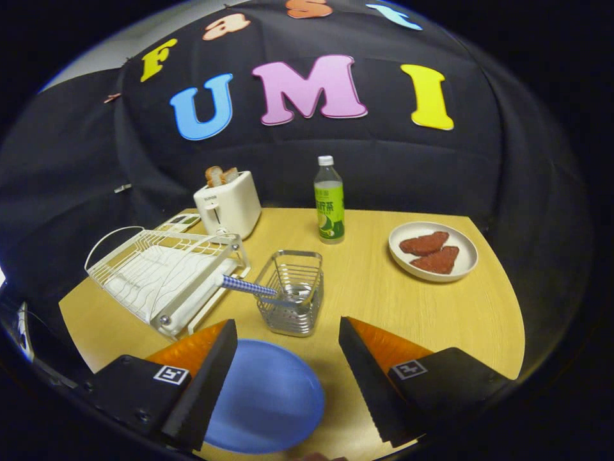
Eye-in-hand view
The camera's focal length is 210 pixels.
Operator: Give me the depth of the green-labelled bottle at (x=329, y=202).
Robot: 42.1 centimetres or so.
Operator: Camera-to-point (x=265, y=114) range?
Robot: Roughly 59.5 centimetres from the viewpoint.
Operator: The white dish rack at (x=162, y=271) — depth?
Robot: 41.7 centimetres from the camera.
Operator: For my depth test, please say which of the spoon at (x=248, y=287) and point (x=302, y=137) is the farther object.
Robot: The farther one is point (x=302, y=137).
